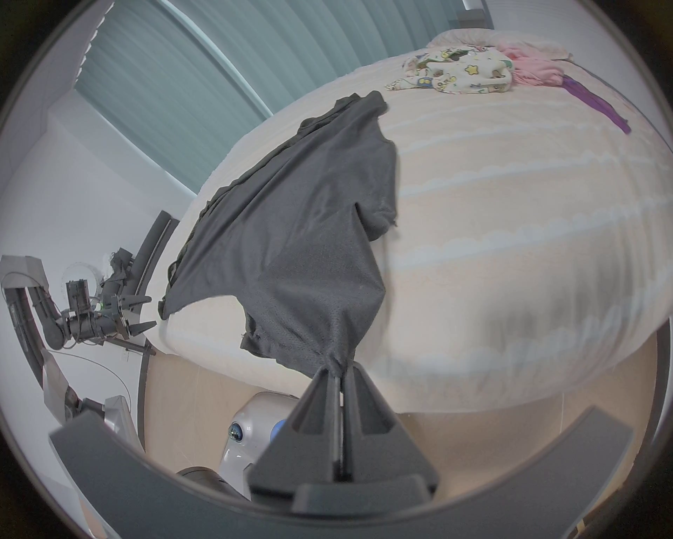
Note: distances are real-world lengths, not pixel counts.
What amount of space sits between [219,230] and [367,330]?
13.43 inches

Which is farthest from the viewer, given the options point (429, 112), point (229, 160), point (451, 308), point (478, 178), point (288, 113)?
point (229, 160)

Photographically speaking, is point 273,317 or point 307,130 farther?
point 307,130

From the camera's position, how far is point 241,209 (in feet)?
1.03

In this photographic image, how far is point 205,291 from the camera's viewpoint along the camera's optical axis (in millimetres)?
256

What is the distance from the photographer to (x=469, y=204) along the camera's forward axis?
0.12 metres

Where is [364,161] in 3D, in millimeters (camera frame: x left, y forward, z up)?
(-35, 202, 133)

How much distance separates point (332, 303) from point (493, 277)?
110 mm

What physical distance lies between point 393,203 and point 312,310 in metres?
0.12

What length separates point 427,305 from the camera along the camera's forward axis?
112 mm

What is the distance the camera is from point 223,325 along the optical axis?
0.667 feet

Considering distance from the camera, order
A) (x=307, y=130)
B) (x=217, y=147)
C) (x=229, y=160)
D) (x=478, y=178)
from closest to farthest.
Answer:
(x=478, y=178), (x=307, y=130), (x=229, y=160), (x=217, y=147)

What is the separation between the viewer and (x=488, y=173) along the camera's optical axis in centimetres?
12.6

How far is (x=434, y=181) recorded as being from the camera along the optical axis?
0.15m

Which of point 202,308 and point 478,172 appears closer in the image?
point 478,172

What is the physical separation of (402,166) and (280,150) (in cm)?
33.4

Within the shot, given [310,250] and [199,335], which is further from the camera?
[199,335]

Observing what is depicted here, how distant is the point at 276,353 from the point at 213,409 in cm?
100.6

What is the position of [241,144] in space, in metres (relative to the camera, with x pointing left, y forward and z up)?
(0.595, 0.924, 0.786)

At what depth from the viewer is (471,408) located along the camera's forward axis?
0.09 meters

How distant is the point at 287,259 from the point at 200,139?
2.26 meters

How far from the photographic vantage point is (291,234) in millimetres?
199

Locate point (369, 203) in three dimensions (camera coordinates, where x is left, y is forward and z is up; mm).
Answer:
(-33, 168, 64)
